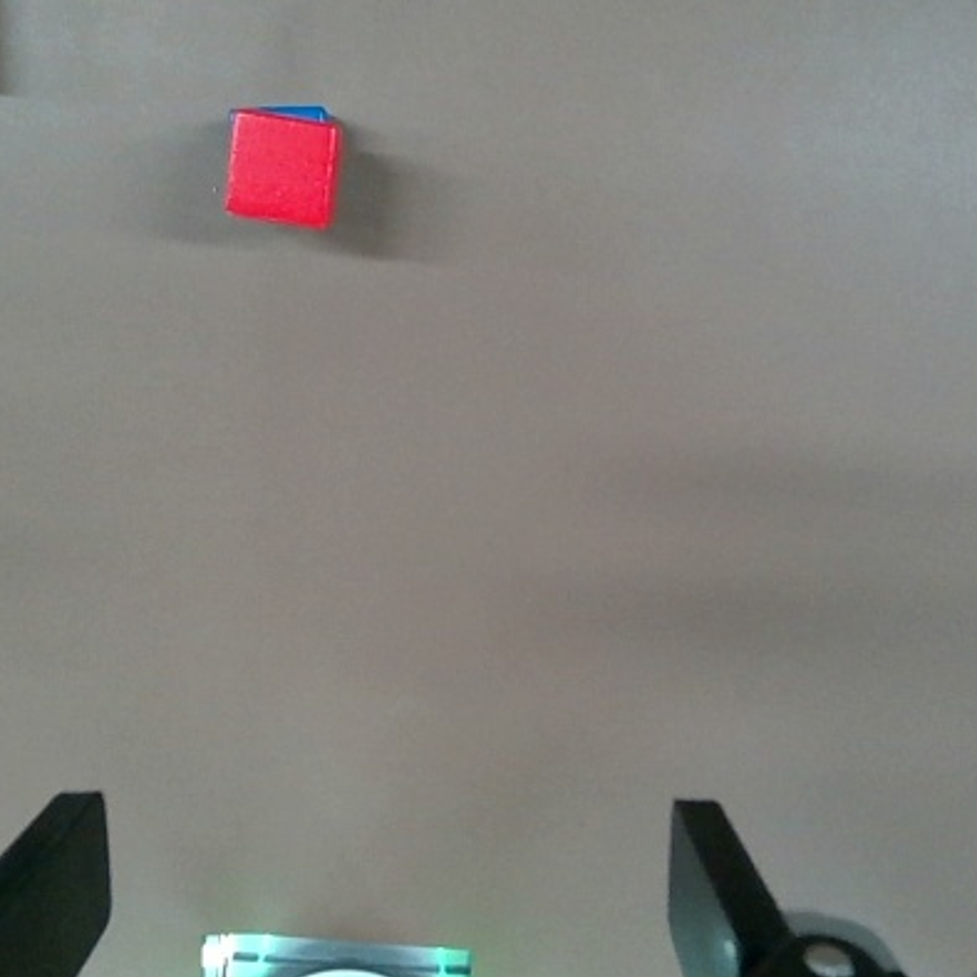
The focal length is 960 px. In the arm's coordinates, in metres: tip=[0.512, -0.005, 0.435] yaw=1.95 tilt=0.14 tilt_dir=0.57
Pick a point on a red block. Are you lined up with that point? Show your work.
Red block: pixel (281, 167)
Where the gripper would land: (416, 390)
Error right in the image ≈ -0.061 m
Error up in the image ≈ 0.127 m
Image right, in the arm's axes = (cos(yaw), sin(yaw)) = (cos(1.95), sin(1.95)) = (-0.370, 0.929)
Image up, in the arm's axes = (-sin(yaw), cos(yaw)) = (-0.929, -0.370)
Move = error right × image right + error up × image up = -0.061 × (-0.370, 0.929) + 0.127 × (-0.929, -0.370) = (-0.095, -0.104) m
Target = tip + move = (0.512, -0.005) + (-0.095, -0.104) = (0.417, -0.109) m
Length of the move = √((-0.095)² + (-0.104)²) = 0.141 m
Lined up (within 0.02 m)? 0.141 ≥ 0.02, so no
